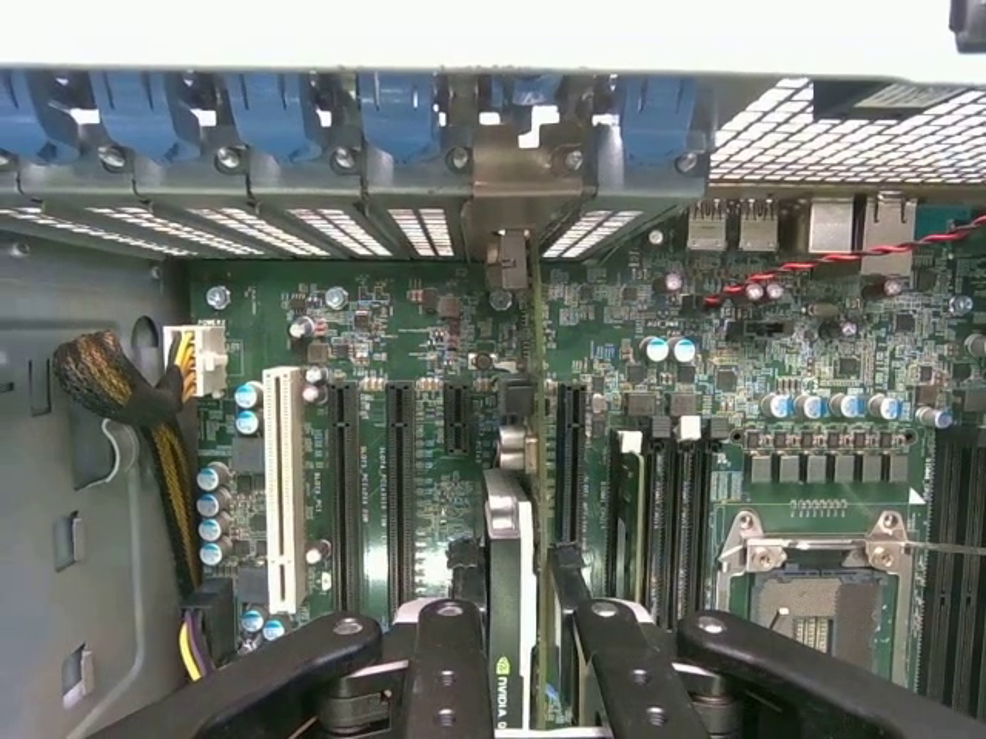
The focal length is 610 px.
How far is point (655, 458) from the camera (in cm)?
21.9
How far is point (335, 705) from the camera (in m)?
0.090
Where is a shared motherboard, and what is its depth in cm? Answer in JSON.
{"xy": [731, 453], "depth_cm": 22.5}
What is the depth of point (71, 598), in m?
0.163
